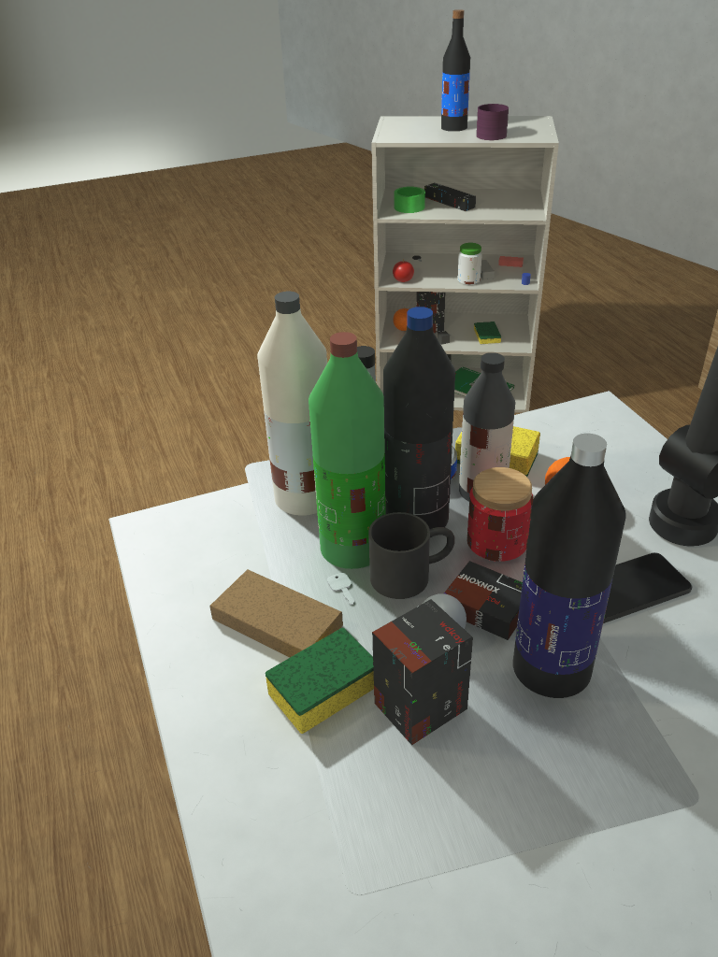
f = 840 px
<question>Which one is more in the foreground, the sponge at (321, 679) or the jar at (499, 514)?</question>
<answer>the sponge</answer>
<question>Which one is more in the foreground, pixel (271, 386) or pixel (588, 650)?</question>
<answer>pixel (588, 650)</answer>
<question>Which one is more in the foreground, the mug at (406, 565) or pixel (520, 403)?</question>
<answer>the mug at (406, 565)</answer>
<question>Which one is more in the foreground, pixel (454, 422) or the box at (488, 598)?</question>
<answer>the box at (488, 598)</answer>
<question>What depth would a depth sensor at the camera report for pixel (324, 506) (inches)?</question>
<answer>40.8 inches</answer>
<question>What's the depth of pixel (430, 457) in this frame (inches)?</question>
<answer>41.3 inches</answer>
